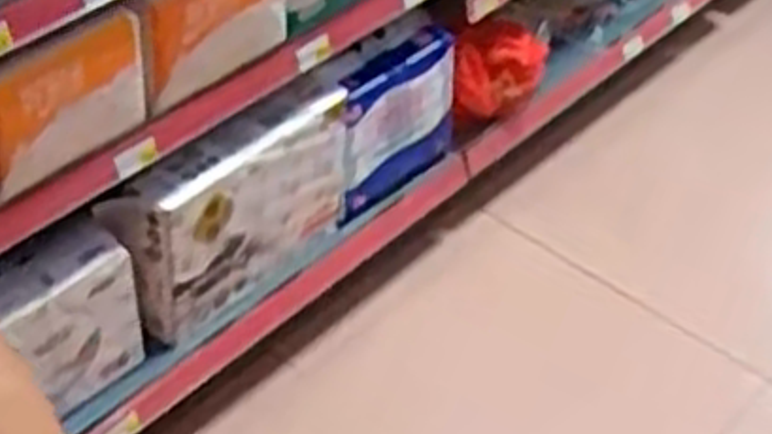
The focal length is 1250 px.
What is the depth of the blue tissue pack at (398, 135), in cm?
194.3
